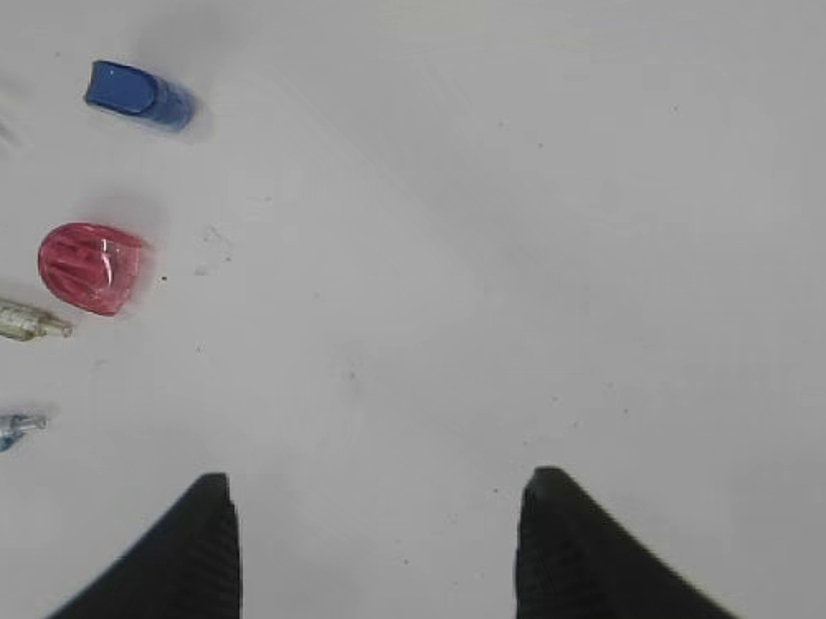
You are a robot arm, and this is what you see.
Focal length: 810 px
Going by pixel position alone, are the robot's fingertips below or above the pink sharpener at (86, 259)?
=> Below.
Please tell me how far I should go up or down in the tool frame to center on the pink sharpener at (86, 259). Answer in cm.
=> Down: 4.7 centimetres.
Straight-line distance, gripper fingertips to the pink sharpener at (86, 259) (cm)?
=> 27.0 centimetres.
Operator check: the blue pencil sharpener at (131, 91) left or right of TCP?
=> Left.
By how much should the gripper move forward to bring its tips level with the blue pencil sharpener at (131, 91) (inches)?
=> 9.3 inches.
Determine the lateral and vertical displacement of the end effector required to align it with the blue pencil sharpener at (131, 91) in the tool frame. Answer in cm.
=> Left: 9.2 centimetres, up: 2.4 centimetres.
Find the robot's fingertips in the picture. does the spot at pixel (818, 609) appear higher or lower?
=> Lower.
